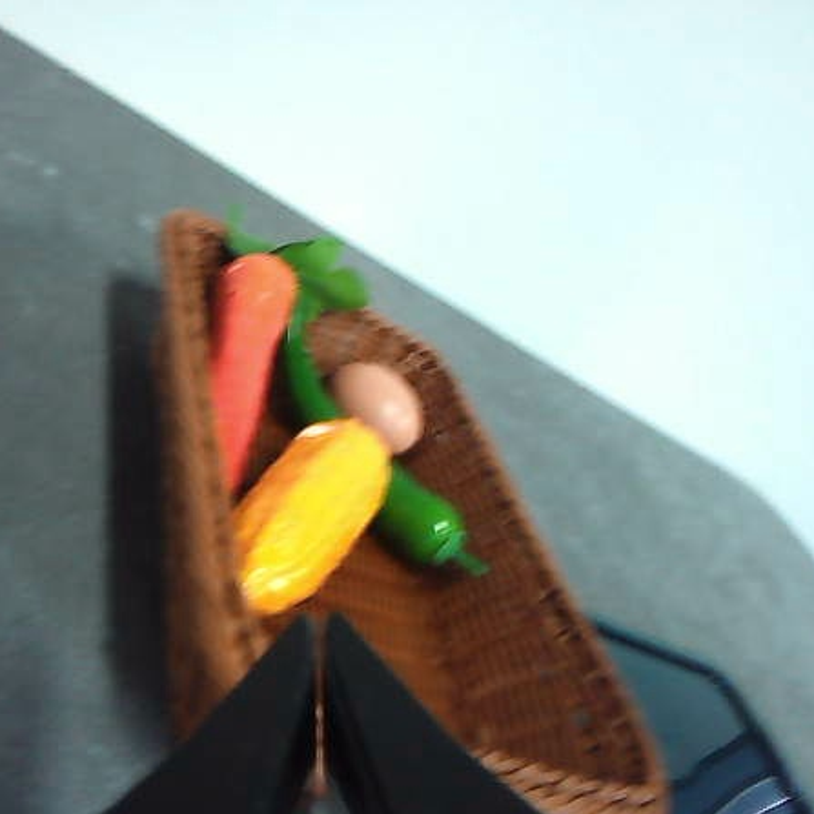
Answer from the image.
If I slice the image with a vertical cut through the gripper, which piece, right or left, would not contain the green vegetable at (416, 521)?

left

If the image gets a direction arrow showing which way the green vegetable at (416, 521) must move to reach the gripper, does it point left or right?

left

